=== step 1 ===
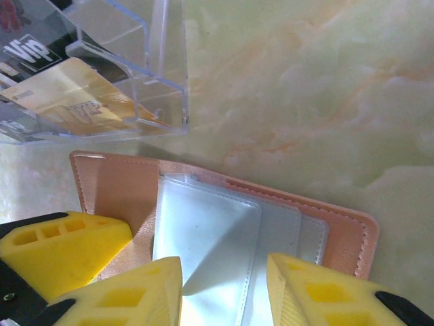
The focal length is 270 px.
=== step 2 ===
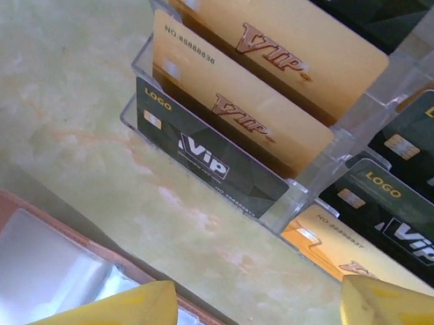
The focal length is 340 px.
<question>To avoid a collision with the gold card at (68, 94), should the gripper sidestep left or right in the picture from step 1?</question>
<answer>Right.</answer>
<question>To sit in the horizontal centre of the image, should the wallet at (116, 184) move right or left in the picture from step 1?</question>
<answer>Right.</answer>
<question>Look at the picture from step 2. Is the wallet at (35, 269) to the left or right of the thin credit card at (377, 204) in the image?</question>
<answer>Left.</answer>
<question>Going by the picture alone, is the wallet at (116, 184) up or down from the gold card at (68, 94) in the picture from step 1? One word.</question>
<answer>Down.</answer>
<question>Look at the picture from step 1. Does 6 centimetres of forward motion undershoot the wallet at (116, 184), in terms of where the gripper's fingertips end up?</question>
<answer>Yes.</answer>
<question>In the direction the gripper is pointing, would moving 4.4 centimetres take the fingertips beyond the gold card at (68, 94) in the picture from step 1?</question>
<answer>No.</answer>
